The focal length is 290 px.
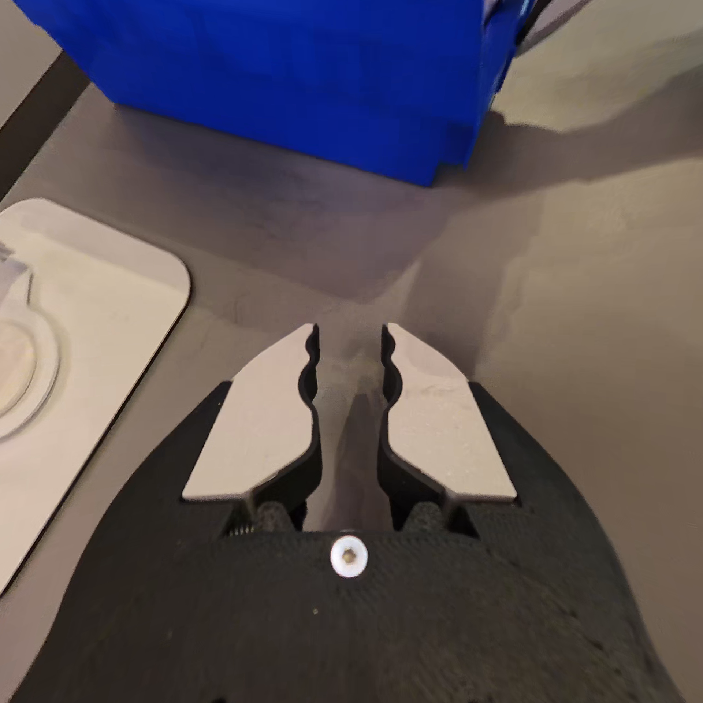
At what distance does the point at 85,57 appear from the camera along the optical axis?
0.653 feet

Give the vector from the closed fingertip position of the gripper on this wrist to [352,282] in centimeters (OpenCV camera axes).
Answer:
(0.0, -3.2, 4.0)

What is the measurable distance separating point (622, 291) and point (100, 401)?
1.008 ft

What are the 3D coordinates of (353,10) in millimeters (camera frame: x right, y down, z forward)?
(1, -131, 113)

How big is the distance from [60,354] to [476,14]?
262mm

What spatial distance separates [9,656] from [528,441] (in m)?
0.259

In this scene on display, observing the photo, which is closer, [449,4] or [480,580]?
[480,580]

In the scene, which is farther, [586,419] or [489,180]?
[489,180]

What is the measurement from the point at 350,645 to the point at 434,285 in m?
0.167

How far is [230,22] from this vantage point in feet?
0.452

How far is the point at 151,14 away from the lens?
0.151 metres

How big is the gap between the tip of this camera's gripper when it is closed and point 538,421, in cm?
10.9

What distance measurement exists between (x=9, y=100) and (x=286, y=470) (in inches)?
15.89

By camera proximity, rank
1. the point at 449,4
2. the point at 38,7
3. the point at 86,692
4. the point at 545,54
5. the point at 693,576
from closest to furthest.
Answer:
1. the point at 86,692
2. the point at 449,4
3. the point at 693,576
4. the point at 38,7
5. the point at 545,54

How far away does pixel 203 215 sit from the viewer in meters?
0.204

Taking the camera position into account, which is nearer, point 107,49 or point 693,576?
point 693,576

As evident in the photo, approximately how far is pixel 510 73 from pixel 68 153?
33.7 centimetres

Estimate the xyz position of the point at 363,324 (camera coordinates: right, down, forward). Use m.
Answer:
(0.007, -0.016, 0.175)

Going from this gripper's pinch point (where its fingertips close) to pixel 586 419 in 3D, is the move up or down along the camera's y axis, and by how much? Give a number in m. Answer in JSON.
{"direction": "down", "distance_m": 0.046}

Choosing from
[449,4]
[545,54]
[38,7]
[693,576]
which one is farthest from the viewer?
[545,54]

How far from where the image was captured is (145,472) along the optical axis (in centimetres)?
6.6

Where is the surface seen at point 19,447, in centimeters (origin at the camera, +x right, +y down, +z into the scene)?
(-18.9, 5.5, 16.8)

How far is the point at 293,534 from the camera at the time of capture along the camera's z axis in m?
0.052

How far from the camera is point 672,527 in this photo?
13.8cm

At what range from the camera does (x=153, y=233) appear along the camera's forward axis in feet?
0.666

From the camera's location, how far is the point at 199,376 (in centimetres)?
17.5

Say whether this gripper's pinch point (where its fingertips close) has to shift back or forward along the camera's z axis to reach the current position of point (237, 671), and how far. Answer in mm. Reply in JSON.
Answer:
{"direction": "back", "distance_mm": 105}
